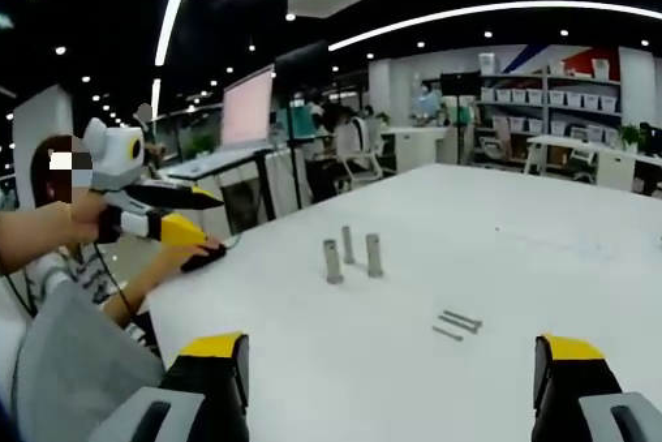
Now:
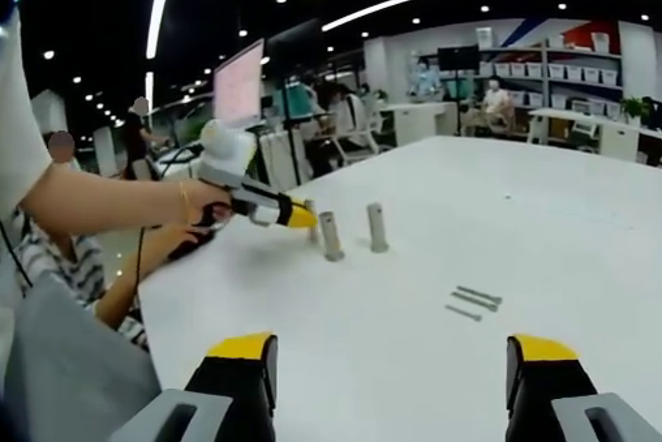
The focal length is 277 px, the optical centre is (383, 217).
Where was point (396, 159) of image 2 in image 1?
[395, 187]
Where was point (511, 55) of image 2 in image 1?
[512, 81]
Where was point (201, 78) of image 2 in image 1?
[207, 89]
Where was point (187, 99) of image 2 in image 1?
[191, 109]
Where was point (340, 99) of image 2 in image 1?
[345, 122]
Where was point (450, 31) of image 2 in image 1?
[453, 56]
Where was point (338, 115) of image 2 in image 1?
[339, 137]
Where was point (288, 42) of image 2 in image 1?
[295, 62]
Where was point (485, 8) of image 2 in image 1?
[488, 34]
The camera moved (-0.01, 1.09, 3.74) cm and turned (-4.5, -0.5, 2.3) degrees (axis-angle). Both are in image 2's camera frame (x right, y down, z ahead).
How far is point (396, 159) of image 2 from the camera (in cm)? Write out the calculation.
Match in image 1: (395, 187)
Lens distortion: small
With the camera's turn undone = (395, 187) rotated by (4.5, 0.5, -2.3) degrees = (396, 164)
Disparity in y = 164 - 159 = 5 px, too small to triangulate
Depth ≈ 82.4 cm
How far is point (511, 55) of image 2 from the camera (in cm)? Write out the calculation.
Match in image 1: (512, 81)
Lens distortion: too large to triangulate
Depth ≈ 417.7 cm
